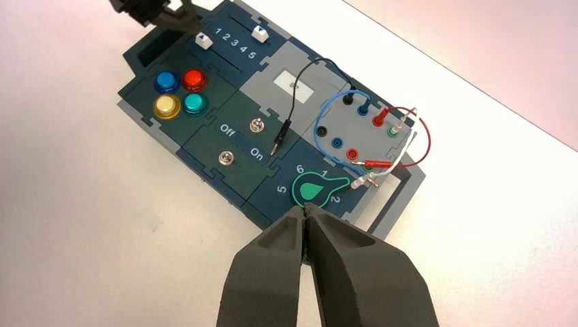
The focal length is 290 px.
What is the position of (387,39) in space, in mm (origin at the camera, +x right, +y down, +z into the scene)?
(175, -214, 504)

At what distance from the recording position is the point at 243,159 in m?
0.34

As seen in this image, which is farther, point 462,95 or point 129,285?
point 462,95

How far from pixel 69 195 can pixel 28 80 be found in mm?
206

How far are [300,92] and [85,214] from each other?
0.34 m

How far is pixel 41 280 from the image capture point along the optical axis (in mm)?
370

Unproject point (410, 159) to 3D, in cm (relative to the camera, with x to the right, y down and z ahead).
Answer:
(14.9, -0.4, 35.1)

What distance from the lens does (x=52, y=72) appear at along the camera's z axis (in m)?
0.45

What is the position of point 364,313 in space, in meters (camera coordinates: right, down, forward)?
(0.019, 0.036, 0.069)

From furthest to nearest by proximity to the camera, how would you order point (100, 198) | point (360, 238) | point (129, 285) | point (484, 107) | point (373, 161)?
point (484, 107), point (100, 198), point (129, 285), point (373, 161), point (360, 238)

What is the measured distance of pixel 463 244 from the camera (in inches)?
16.14

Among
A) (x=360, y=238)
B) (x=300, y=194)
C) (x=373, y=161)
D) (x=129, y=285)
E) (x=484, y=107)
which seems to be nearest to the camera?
(x=360, y=238)

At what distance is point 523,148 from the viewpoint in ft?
1.50

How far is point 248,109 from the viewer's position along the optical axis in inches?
14.08

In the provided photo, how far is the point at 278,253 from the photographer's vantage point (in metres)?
0.08

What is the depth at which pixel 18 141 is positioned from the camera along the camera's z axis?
419 millimetres

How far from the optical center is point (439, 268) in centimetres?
39.9

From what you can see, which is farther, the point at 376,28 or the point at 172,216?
the point at 376,28

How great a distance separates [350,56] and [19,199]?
53.8cm

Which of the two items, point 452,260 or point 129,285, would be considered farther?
point 452,260

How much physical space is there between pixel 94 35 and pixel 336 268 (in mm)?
571

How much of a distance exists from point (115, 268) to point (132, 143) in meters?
0.17

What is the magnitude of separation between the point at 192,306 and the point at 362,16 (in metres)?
0.54
